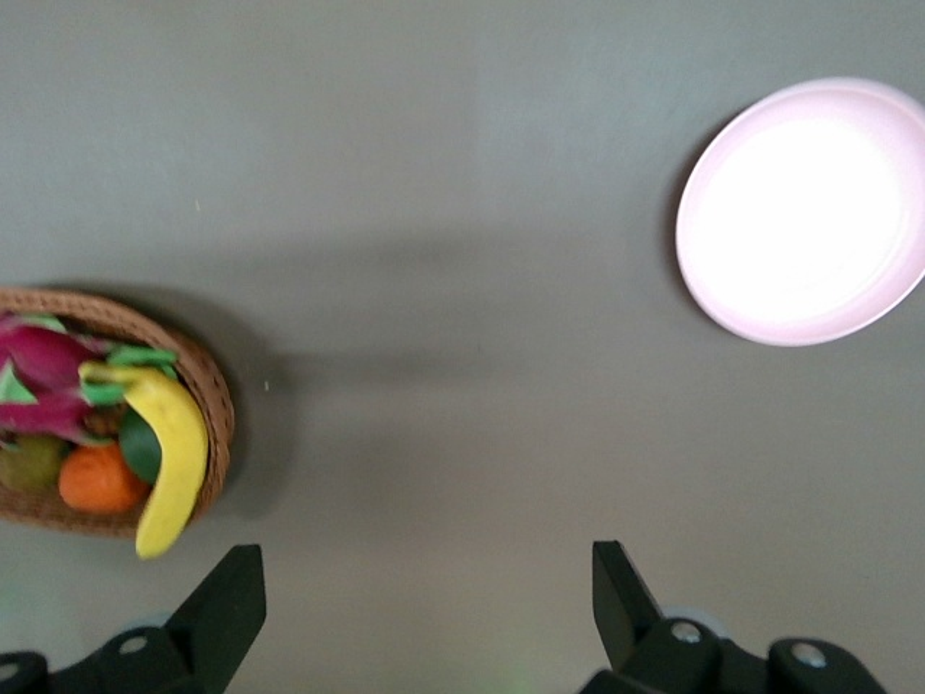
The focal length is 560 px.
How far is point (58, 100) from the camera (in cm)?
49.1
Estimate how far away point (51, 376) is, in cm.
46.2
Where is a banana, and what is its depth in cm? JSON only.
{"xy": [155, 396], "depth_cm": 44.5}
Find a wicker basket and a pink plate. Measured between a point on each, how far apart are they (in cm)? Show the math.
Wicker basket: at (107, 318), depth ≈ 47.0 cm
Pink plate: at (801, 216), depth ≈ 44.2 cm
Difference across the image ≈ 57.6 cm
Depth difference = 47.0 − 44.2 = 2.8 cm
Total distance = √(difference across the image² + depth difference²) = √(57.6² + 2.8²) = 57.7 cm
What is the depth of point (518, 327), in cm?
50.4
